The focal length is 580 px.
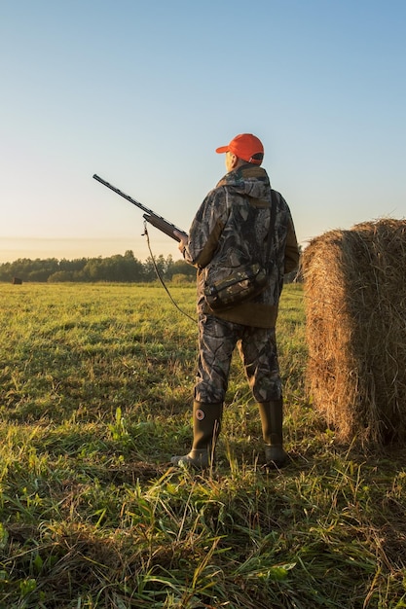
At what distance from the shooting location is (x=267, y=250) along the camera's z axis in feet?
14.6

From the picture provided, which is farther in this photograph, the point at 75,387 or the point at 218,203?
the point at 75,387

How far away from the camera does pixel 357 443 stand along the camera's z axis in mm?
5047

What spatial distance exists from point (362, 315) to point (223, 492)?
2105mm

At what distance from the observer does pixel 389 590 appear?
293 cm

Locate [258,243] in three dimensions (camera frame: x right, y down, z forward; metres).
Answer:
(0.42, -0.46, 4.39)

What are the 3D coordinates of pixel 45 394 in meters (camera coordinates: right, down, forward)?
(-1.81, 1.03, 6.61)

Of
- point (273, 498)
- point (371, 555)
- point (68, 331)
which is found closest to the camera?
point (371, 555)

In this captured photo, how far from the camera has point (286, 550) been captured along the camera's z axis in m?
3.22

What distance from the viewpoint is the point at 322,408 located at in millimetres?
5590

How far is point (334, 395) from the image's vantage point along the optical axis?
533cm

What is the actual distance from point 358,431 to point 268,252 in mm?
1849

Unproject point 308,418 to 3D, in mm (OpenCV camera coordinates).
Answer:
(1025, 1115, 5633)

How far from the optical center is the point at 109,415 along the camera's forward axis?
19.5ft

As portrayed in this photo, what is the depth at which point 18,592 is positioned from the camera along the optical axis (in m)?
2.82

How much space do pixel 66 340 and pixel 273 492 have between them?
21.3 ft

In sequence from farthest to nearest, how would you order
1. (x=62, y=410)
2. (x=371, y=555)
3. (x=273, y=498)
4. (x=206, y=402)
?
(x=62, y=410)
(x=206, y=402)
(x=273, y=498)
(x=371, y=555)

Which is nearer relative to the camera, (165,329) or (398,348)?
(398,348)

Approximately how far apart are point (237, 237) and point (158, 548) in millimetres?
2248

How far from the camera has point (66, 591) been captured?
9.40 ft

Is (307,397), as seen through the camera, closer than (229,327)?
No

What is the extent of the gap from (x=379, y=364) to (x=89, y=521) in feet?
9.11

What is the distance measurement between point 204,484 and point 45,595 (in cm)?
136
